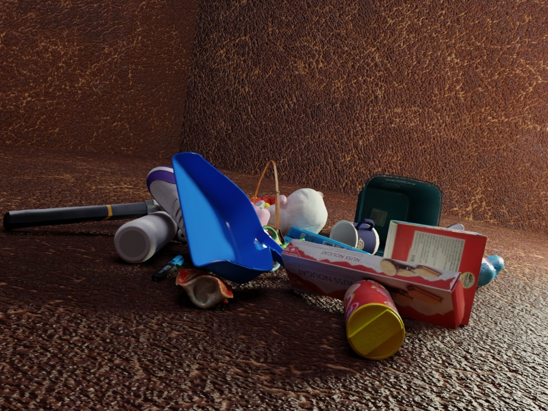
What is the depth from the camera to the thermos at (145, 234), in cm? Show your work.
Edge pixels: (118, 255), (169, 215)
Physical span across the view ≈ 11.7 cm
Apparent span = √((169 − 118)² + (255 − 215)²) = 65 px
Focal length ≈ 520 px
Distance from the camera = focal length × physical span / apparent span = 520 × 11.7 / 65 = 93.6 cm
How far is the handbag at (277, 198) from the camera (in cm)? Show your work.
Edge pixels: (272, 160), (279, 244)
Physical span across the view ≈ 16.9 cm
Apparent span = √((279 − 272)² + (244 − 160)²) = 84 px
Distance from the camera = focal length × physical span / apparent span = 520 × 16.9 / 84 = 104.6 cm
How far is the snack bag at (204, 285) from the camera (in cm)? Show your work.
Edge pixels: (183, 267), (218, 303)
Physical span across the view ≈ 7.2 cm
Apparent span = √((218 − 183)² + (303 − 267)²) = 50 px
Distance from the camera = focal length × physical span / apparent span = 520 × 7.2 / 50 = 74.9 cm
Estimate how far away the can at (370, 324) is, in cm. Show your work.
Edge pixels: (372, 280), (372, 360)
Physical span across the view ≈ 10.0 cm
Apparent span = 360 − 280 = 80 px
Distance from the camera = focal length × physical span / apparent span = 520 × 10.0 / 80 = 65.0 cm
